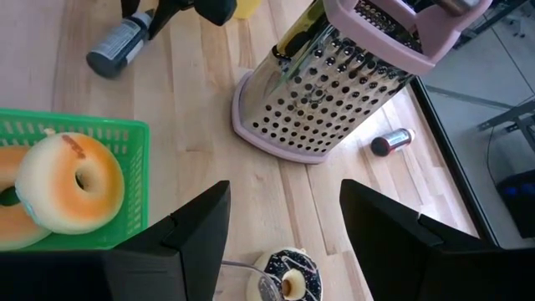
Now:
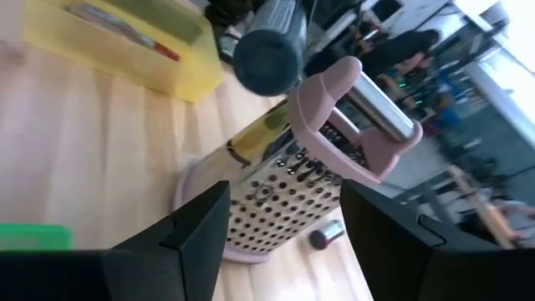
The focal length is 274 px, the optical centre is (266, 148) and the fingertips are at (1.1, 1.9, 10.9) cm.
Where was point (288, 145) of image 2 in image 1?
[327, 33]
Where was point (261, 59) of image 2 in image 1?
out of view
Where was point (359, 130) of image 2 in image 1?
[415, 12]
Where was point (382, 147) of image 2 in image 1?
[440, 25]
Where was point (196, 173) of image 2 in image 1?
[249, 83]
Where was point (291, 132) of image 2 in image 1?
[326, 18]
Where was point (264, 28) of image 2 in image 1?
out of view
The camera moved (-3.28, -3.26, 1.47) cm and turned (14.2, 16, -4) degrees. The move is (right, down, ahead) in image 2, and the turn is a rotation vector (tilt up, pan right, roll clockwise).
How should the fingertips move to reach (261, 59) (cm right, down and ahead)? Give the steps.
Match in image 1: out of view, so can't triangulate
Depth by eye: about 13.1 cm
Right of the camera = (x - centre x) * depth / focal length = (261 - 266) * 13.1 / 274 = -0.2 cm
Down from the camera = (y - centre y) * depth / focal length = (59 - 148) * 13.1 / 274 = -4.3 cm
From the fingertips = (right, down, depth) - fingertips = (-0.2, -4.3, 13.1) - (1.1, 1.9, 10.9) = (-1.3, -6.2, 2.2) cm
Between the fingers? no
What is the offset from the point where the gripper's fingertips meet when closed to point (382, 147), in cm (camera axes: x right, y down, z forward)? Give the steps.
Match in image 1: (440, 25)
Lens distortion: small
With the camera's turn undone = (440, 25) rotated by (-14.2, -16, 4) degrees = (344, 117)
Shift in x = 344 - 382 = -38 px
Pixels from centre = 344 - 266 = 78 px
Depth = (focal length * move right - pixels from centre * move ahead) / shift = (274 * (-3.28) - 78 * 1.47) / (-38) = (-898.72 - 114.66) / (-38) = -1013.38 / (-38) = 26.7 cm
Right of the camera = (x - centre x) * depth / focal length = (382 - 266) * 26.7 / 274 = 11.3 cm
Down from the camera = (y - centre y) * depth / focal length = (147 - 148) * 26.7 / 274 = -0.1 cm
From the fingertips = (right, down, depth) - fingertips = (11.3, -0.1, 26.7) - (1.1, 1.9, 10.9) = (10.2, -2.0, 15.8) cm
Between the fingers? no
